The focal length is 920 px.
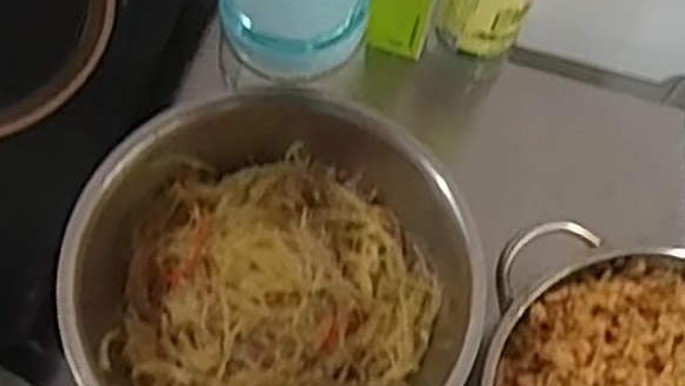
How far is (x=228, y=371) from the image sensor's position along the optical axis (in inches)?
22.64

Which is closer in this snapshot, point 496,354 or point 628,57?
point 496,354

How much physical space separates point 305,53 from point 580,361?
0.257 metres

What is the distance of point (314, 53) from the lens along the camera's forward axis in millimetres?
593

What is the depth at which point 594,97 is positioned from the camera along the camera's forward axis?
77.8cm

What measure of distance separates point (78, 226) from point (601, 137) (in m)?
0.442

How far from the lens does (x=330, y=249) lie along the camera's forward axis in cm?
59.3

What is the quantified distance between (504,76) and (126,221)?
1.150 ft

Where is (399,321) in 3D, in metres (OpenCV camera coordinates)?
(0.037, 0.083, 0.595)

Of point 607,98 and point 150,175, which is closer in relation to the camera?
point 150,175

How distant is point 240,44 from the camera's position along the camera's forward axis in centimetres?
59.8

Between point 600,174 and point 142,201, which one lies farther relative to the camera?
point 600,174

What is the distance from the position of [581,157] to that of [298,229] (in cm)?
30.4

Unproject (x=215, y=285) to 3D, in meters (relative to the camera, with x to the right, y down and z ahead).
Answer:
(-0.080, 0.058, 0.576)

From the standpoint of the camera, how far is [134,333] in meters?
0.597

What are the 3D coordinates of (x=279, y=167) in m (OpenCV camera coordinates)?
(-0.044, -0.018, 0.644)

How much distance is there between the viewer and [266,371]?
575 mm

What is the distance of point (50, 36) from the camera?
0.652m

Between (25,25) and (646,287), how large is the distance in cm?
46.4

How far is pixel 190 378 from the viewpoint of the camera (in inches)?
22.59
